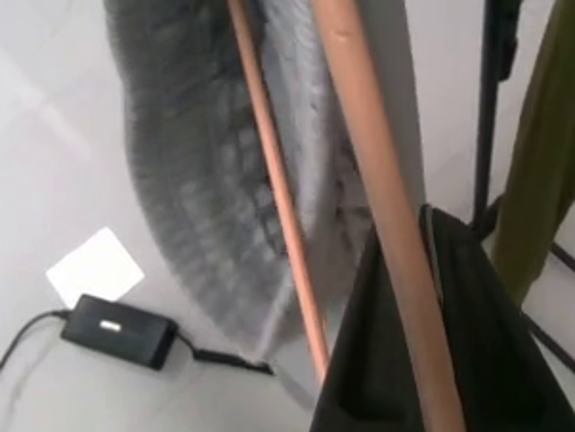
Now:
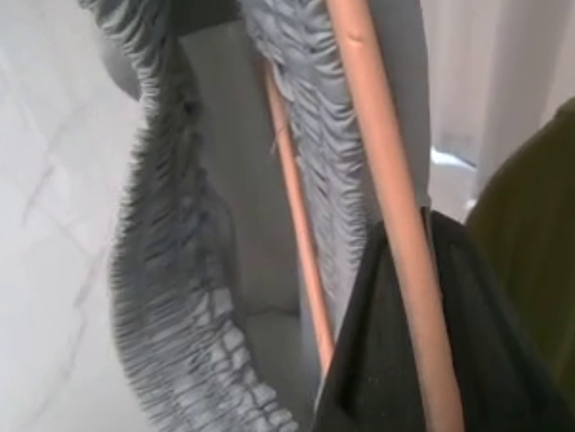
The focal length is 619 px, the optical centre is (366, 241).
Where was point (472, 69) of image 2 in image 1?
out of view
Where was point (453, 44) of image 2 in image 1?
out of view
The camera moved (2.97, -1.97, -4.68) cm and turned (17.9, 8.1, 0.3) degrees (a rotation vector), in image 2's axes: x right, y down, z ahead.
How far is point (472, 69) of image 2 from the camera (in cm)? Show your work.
Same point in image 1: out of view, so can't triangulate
Depth ≈ 150.3 cm
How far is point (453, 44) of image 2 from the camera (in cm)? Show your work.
Same point in image 1: out of view, so can't triangulate
Depth ≈ 150.7 cm
